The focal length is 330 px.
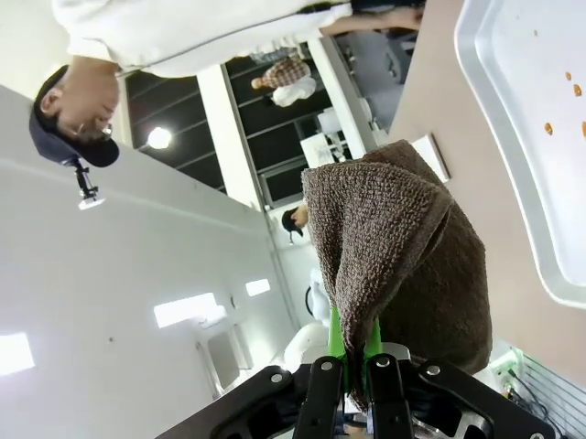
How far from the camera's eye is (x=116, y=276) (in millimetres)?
2098

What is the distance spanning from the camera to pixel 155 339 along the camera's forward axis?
2245 millimetres

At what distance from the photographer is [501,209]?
0.44 meters

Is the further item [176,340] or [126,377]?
[176,340]

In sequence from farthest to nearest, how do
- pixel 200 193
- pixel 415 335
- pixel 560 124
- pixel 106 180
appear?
pixel 200 193
pixel 106 180
pixel 560 124
pixel 415 335

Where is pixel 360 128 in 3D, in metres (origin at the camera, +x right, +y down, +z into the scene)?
(0.419, -0.589, 1.859)

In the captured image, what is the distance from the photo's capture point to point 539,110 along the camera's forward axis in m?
0.26

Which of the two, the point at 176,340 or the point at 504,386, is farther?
the point at 176,340

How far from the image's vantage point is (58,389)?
1.28 metres

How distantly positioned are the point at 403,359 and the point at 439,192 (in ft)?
0.20

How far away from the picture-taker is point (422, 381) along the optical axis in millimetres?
88

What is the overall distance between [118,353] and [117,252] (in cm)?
73.1

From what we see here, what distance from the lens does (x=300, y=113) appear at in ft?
19.21

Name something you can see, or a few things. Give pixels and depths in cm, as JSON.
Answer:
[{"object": "cloth", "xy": [403, 248], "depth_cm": 11.3}, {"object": "lamps", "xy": [188, 310], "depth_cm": 281.8}]

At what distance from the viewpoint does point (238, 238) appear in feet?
15.19

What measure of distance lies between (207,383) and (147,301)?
918 millimetres

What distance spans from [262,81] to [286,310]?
3853 mm

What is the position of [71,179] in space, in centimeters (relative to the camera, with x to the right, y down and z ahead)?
(-146.7, -33.8, 192.3)
